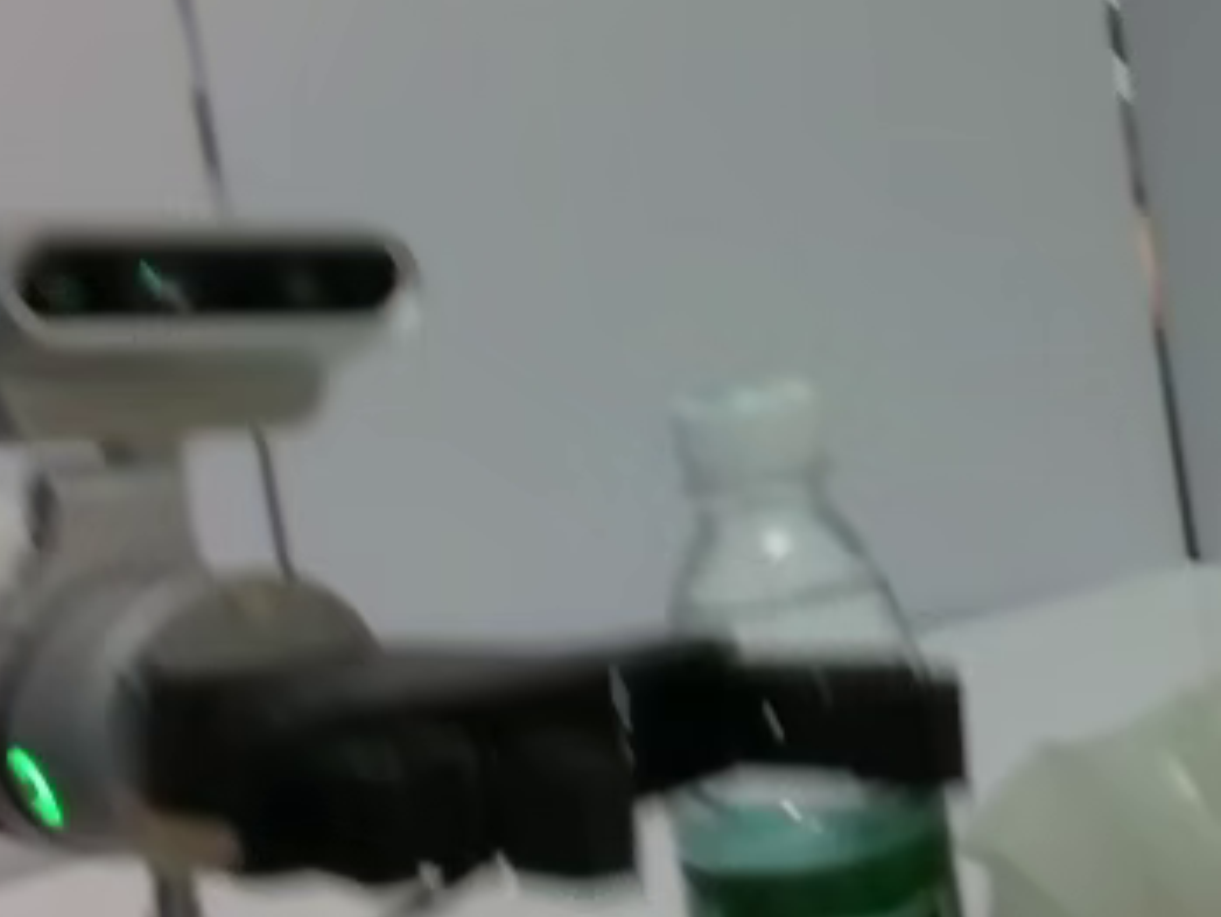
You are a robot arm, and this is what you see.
the bottle at (x=823, y=883) to the white cap at (x=743, y=432) straight line: 9 cm
camera range to the bottle: 43 cm
the white cap - width: 2 cm
the white cap len: 3 cm
